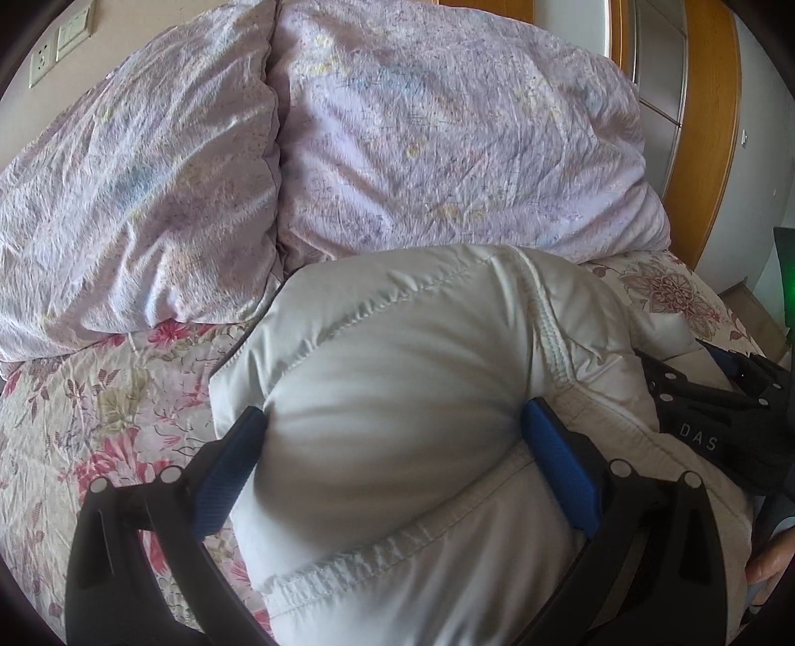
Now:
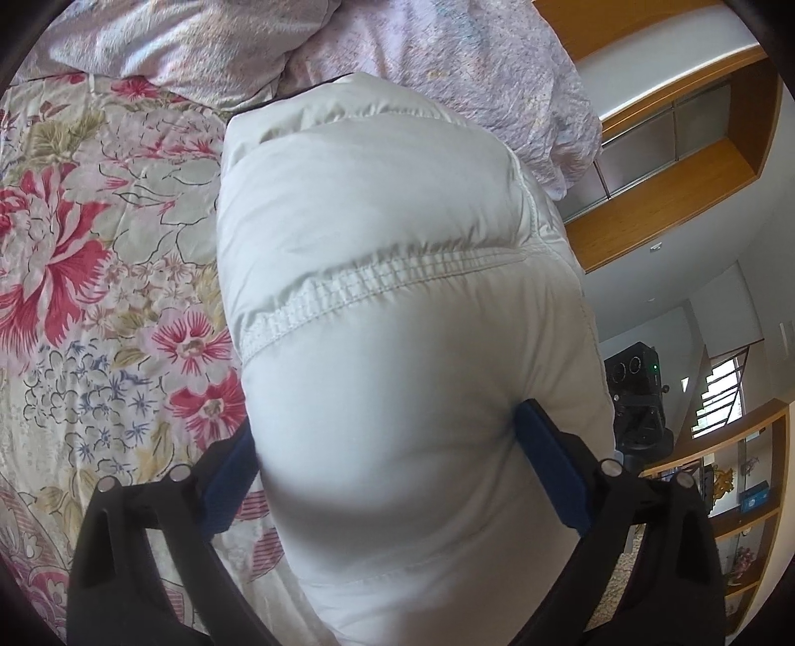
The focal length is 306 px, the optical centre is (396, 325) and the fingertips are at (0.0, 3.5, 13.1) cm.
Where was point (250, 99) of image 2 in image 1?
[262, 298]
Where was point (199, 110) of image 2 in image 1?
[225, 331]
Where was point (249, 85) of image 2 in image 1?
[252, 287]
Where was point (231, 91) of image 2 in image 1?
[240, 301]
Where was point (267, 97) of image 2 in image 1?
[275, 287]
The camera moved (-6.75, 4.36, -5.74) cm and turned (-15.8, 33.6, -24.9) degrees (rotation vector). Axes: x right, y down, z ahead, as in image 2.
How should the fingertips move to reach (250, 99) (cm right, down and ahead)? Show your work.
Same point in image 1: (262, 298)
Lens distortion: too large to triangulate
Depth ~ 18.4 cm
Right of the camera ~ -12.4 cm
Down from the camera ~ -19.2 cm
From the fingertips = (right, down, depth) - fingertips = (-12.4, -19.2, 18.4) - (0.0, 3.5, 13.1) = (-12.4, -22.7, 5.3) cm
If I closed now, would that point be between the fingertips? no
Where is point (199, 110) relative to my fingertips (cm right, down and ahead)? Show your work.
Same point in image 1: (225, 331)
Lens distortion: too large to triangulate
Depth ~ 16.1 cm
Right of the camera ~ -15.9 cm
Down from the camera ~ -17.4 cm
From the fingertips = (right, down, depth) - fingertips = (-15.9, -17.4, 16.1) - (0.0, 3.5, 13.1) = (-15.9, -20.9, 3.0) cm
If I closed now, would that point be between the fingertips? no
